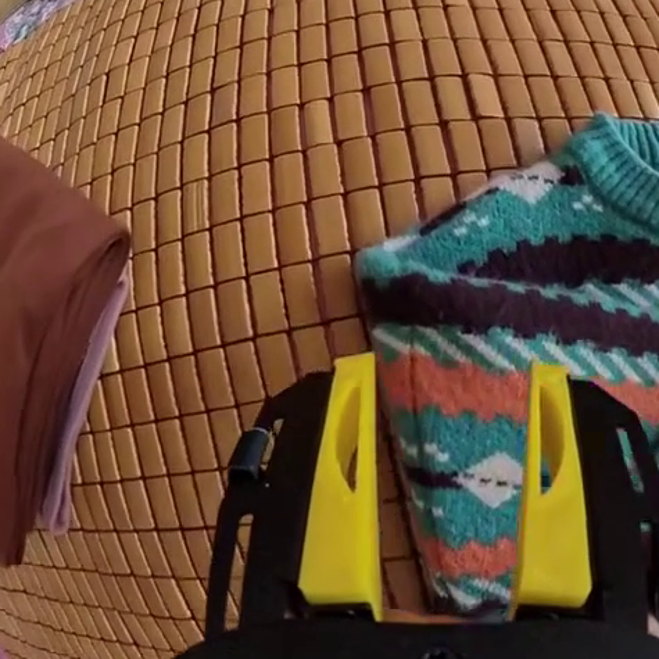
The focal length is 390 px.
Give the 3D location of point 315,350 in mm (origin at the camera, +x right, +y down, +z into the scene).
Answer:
(-9, 13, 255)

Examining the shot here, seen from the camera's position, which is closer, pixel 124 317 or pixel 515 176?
pixel 515 176

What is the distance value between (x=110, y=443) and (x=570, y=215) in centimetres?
37.6

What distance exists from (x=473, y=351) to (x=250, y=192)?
188 millimetres

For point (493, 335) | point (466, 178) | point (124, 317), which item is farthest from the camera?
point (124, 317)

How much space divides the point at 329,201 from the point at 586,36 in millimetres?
264

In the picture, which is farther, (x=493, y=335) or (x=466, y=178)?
(x=466, y=178)

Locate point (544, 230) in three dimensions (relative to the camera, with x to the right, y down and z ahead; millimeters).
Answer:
(129, -64, 211)

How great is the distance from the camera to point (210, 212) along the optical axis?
27.9cm

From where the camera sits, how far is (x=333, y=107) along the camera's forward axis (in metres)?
0.265

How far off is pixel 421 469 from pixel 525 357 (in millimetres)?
84

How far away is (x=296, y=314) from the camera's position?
0.258 m

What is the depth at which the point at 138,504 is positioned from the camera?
0.284 m

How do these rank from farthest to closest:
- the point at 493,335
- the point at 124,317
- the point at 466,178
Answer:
the point at 124,317 > the point at 466,178 > the point at 493,335

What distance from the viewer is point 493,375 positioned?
0.190m

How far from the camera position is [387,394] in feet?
0.701

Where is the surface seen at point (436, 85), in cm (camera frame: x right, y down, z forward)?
(6.6, -17.9, 24.7)

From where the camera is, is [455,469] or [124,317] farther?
[124,317]

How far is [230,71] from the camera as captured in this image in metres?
0.288

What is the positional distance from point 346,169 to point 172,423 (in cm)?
21.5

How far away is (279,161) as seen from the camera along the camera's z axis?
0.882ft

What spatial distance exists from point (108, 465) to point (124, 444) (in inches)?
1.06

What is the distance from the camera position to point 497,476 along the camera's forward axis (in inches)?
7.37
